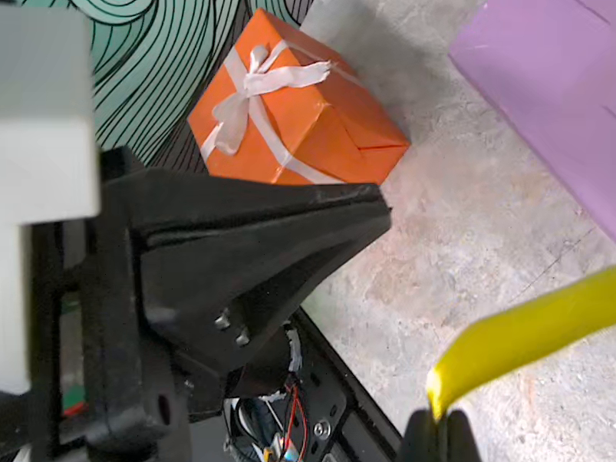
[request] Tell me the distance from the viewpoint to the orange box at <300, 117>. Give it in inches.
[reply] approximately 16.9 in
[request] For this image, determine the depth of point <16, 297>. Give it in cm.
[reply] approximately 13.8 cm
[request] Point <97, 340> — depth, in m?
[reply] approximately 0.158 m
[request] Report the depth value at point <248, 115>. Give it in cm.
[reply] approximately 48.5 cm
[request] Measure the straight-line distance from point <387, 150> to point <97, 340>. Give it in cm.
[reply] approximately 34.1 cm
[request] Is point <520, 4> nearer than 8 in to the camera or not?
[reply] no
